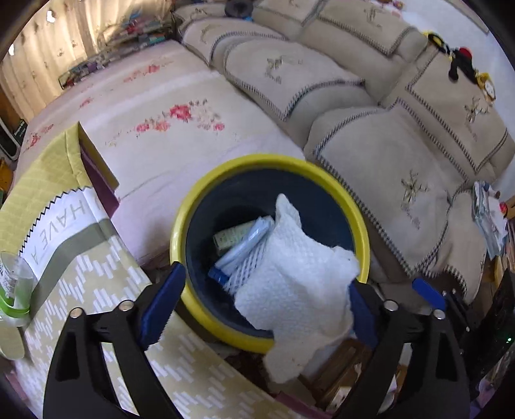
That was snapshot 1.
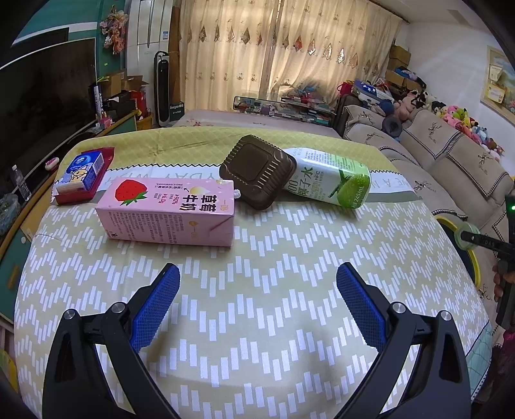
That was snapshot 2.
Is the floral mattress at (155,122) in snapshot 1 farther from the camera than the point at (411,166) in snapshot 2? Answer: No
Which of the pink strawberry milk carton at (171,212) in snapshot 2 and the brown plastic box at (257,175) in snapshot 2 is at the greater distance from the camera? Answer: The brown plastic box
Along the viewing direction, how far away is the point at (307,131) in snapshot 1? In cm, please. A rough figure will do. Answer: 74 cm
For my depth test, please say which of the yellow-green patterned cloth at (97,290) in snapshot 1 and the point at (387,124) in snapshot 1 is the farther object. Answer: The point at (387,124) in snapshot 1
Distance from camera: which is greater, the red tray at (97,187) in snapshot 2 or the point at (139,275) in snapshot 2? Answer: The red tray at (97,187) in snapshot 2
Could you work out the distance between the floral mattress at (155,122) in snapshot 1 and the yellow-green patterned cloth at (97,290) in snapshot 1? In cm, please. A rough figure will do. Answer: 97 cm
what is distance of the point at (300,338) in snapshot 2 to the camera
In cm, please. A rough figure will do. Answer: 12 cm
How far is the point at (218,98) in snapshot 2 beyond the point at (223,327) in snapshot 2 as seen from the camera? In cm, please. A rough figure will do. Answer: 220 cm
